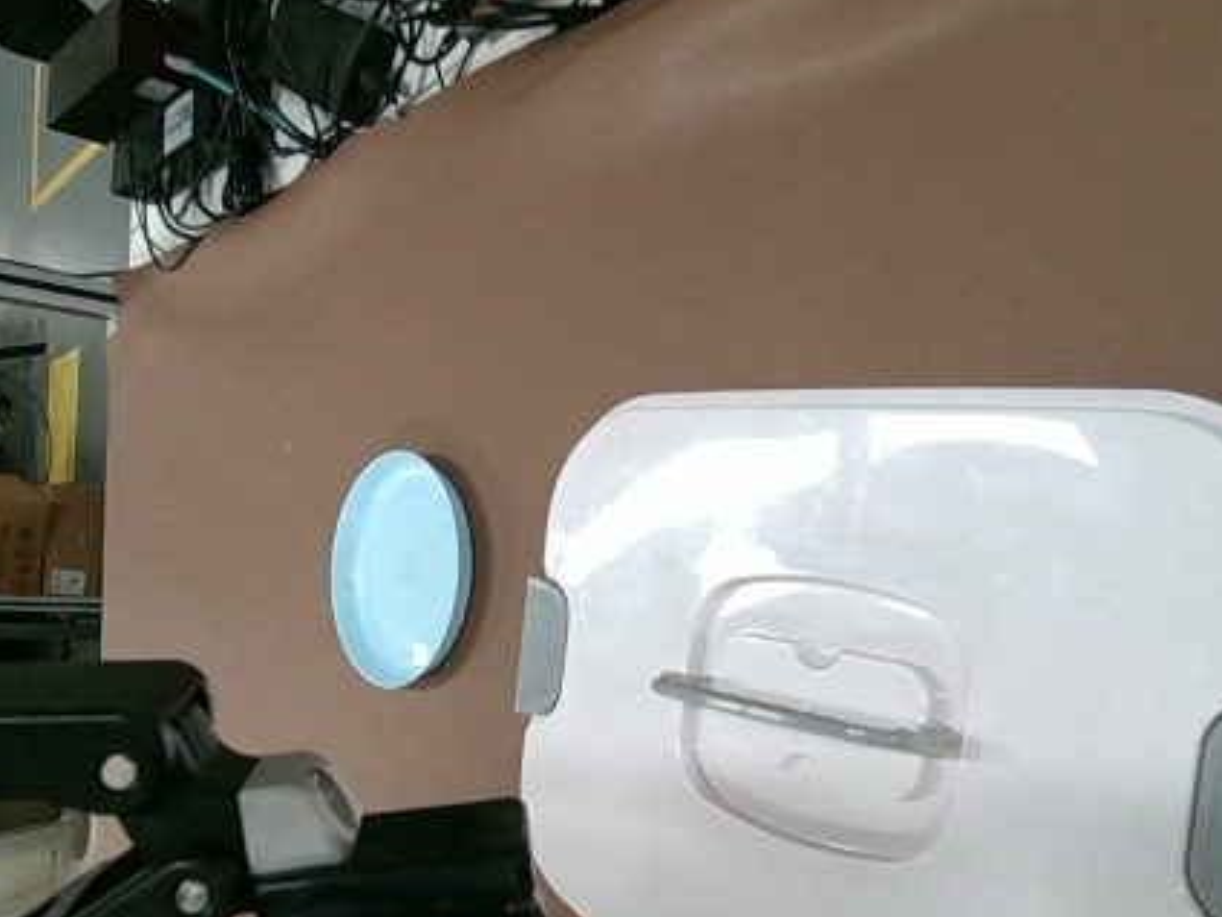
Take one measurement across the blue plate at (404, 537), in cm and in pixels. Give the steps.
Physical size ≈ 18.2 cm
Edges: (402, 451), (402, 684)
Size in pixels = 684 - 451 = 233 px
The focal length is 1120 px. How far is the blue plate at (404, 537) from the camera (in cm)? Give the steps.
Depth = focal length × physical size / size in pixels = 1120 × 18.2 / 233 = 87.5 cm
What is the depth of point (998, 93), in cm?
53.8
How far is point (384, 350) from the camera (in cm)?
92.9
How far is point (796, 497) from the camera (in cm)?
42.4
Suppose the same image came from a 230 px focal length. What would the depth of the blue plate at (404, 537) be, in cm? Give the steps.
Depth = focal length × physical size / size in pixels = 230 × 18.2 / 233 = 18.0 cm
